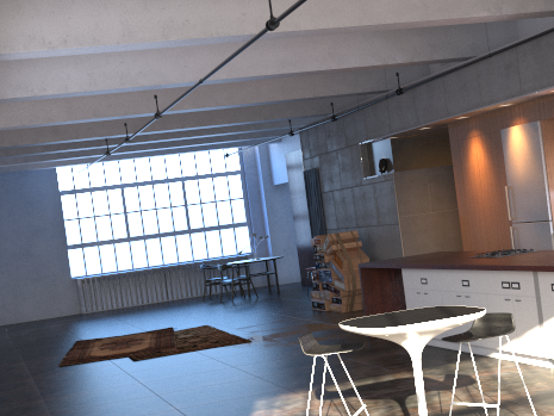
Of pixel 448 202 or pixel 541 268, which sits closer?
pixel 541 268

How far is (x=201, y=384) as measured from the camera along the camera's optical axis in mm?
11290

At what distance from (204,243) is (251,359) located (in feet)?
45.4

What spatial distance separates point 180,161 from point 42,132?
841 centimetres

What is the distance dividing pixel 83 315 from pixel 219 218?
14.0ft

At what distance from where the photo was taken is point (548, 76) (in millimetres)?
11842

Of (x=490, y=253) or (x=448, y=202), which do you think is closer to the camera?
(x=490, y=253)

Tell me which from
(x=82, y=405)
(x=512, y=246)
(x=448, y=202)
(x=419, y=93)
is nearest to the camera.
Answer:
(x=82, y=405)

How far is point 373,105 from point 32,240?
11433 mm

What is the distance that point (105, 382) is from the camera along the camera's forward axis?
12.5 meters

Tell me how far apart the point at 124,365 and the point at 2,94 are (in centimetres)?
389

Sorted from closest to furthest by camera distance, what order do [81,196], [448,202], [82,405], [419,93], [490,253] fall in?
[82,405] < [490,253] < [419,93] < [448,202] < [81,196]

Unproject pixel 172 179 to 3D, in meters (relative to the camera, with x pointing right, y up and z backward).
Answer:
(-2.61, 0.70, -26.38)

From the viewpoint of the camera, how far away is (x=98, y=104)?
1565cm

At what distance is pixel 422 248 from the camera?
16.5m

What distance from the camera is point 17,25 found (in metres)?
9.71

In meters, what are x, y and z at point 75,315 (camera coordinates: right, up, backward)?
(-4.81, -2.57, -25.17)

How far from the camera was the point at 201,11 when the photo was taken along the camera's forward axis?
10195mm

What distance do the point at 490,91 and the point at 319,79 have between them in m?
4.04

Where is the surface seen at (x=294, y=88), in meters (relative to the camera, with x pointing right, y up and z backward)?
(0.28, 1.85, -16.50)

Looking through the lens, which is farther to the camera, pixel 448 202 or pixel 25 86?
pixel 448 202

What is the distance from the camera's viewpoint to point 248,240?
88.1ft

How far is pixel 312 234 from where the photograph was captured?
806 inches
